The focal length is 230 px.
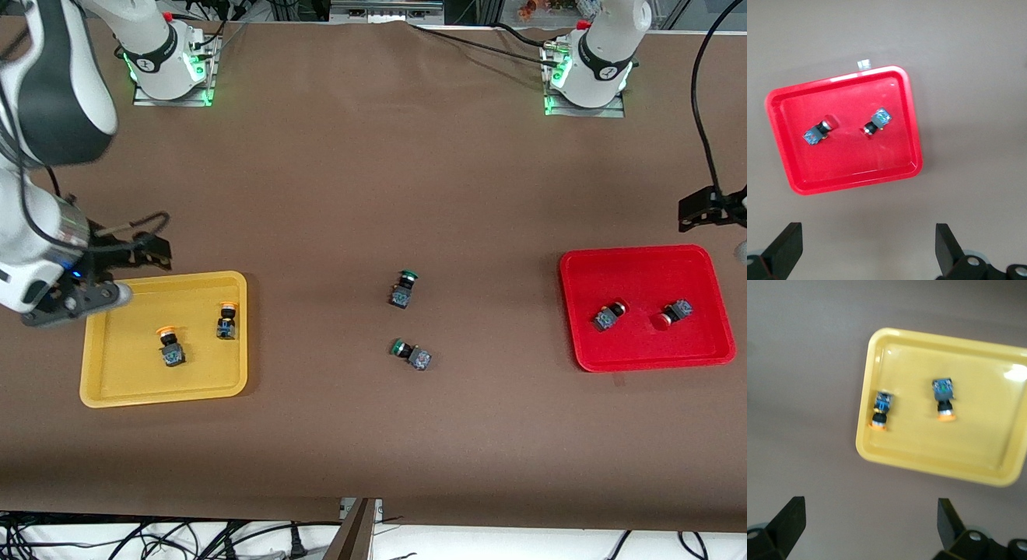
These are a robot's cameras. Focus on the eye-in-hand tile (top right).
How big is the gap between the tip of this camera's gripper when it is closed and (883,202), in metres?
0.444

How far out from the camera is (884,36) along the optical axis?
509mm

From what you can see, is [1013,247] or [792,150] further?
[1013,247]

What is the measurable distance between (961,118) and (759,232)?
2.043 ft

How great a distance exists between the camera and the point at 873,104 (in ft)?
1.773

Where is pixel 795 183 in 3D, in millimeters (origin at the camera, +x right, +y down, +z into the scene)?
(-228, 110, 559)

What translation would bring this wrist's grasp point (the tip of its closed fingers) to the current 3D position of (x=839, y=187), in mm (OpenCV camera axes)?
(-104, 52, 393)

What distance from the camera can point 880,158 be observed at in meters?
0.569

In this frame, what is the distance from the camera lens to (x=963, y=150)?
56.5 cm

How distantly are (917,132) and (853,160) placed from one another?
0.176m

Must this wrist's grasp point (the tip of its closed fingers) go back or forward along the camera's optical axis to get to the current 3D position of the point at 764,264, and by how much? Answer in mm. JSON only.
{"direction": "back", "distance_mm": 62}

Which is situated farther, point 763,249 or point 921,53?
point 763,249

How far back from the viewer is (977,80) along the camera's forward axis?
0.529 m

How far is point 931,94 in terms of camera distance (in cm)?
53.7

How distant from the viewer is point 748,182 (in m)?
0.586

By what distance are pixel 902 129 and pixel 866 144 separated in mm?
95

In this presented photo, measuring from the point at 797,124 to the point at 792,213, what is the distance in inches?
9.72

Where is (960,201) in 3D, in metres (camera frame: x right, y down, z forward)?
(0.192, 0.161, 0.594)

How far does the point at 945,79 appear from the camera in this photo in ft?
1.735

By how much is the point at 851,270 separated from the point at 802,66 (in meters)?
0.569

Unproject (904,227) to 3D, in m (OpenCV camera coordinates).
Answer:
(0.047, 0.239, 0.612)

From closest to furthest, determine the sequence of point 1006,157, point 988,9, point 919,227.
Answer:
point 988,9, point 1006,157, point 919,227

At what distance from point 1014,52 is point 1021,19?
68 millimetres

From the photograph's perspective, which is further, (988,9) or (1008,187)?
(1008,187)

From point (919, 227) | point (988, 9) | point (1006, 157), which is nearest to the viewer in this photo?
point (988, 9)

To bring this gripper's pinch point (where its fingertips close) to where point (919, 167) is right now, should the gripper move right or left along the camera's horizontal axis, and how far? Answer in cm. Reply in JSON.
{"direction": "right", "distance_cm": 9.1}

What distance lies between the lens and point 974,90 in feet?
1.751
